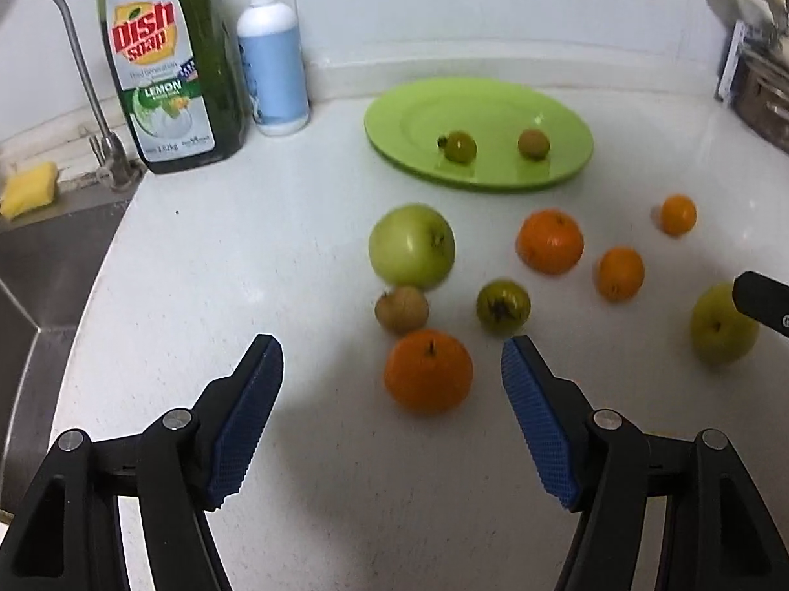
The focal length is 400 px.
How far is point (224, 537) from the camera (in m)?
0.128
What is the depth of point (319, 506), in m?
0.144
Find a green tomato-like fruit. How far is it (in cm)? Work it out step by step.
Location: (503, 307)
Endpoints: (475, 306), (531, 306)
Size in pixels = 531 − 475 = 56 px
Actual size ≈ 3.0 cm
Depth = focal length × actual size ÷ size in pixels = 400 × 3.0 ÷ 56 = 21.4 cm
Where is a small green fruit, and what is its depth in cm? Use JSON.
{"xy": [459, 147], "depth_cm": 31.2}
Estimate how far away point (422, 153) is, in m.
0.328
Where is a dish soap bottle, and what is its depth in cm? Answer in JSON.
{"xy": [170, 58], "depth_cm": 27.1}
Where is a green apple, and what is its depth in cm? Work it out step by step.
Location: (410, 245)
Endpoints: (369, 238), (455, 253)
Size in pixels = √((455 − 369)² + (253 − 238)²) = 87 px
Actual size ≈ 4.9 cm
Depth = focal length × actual size ÷ size in pixels = 400 × 4.9 ÷ 87 = 22.5 cm
